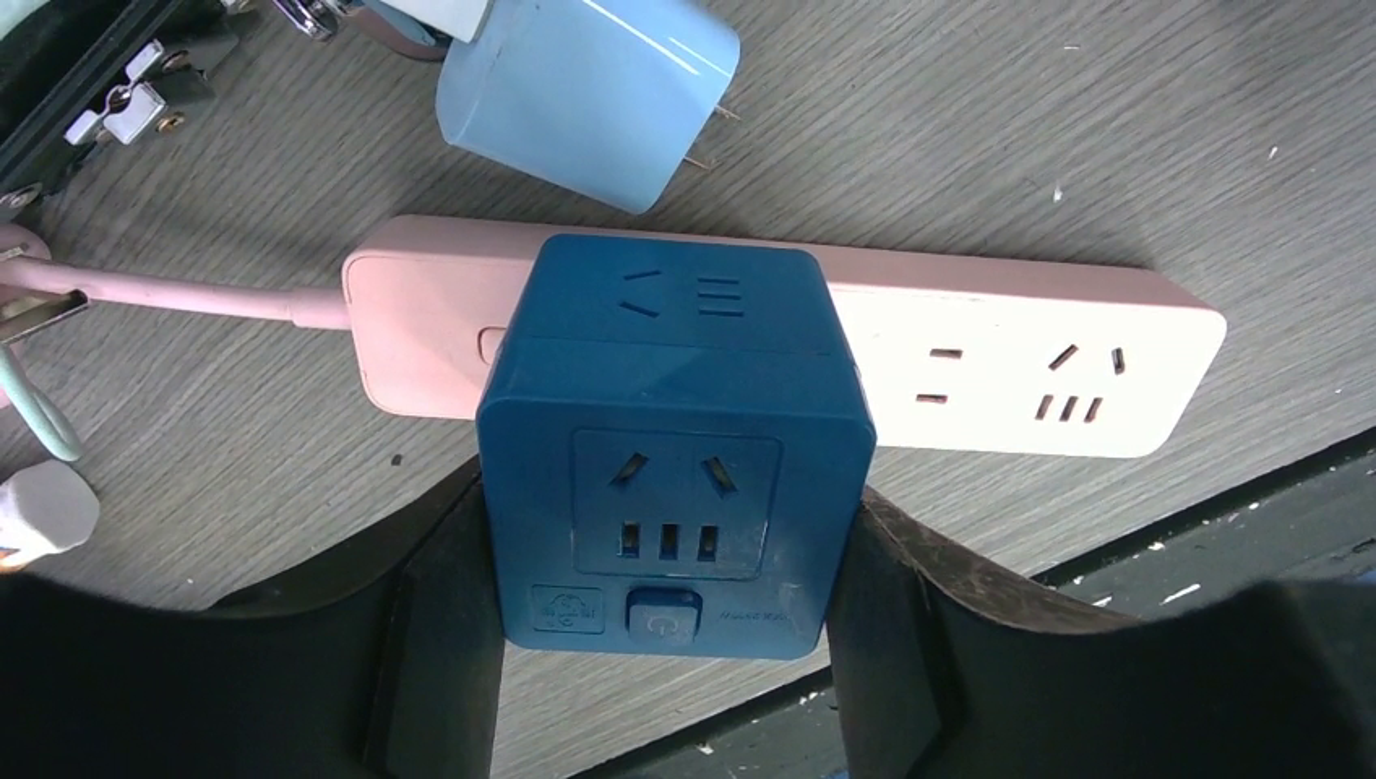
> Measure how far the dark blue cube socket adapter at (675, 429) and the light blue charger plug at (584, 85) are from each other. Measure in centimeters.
6.6
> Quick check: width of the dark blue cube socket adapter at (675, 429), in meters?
0.057
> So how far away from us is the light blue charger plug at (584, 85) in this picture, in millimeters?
124
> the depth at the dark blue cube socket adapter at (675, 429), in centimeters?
10.1
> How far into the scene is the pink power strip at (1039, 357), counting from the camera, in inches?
6.4
